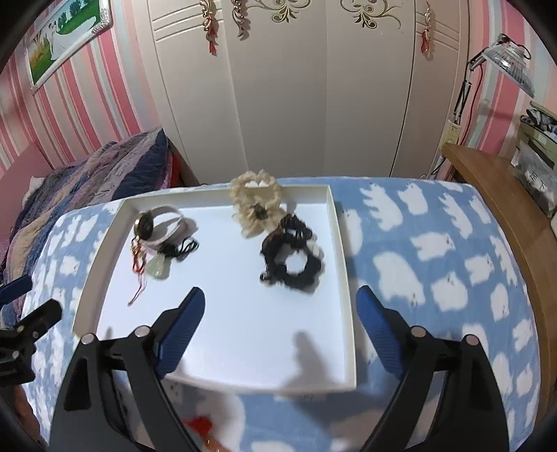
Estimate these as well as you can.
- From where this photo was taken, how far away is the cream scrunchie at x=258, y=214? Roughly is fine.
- 27 cm
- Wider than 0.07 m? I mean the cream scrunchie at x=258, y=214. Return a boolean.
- False
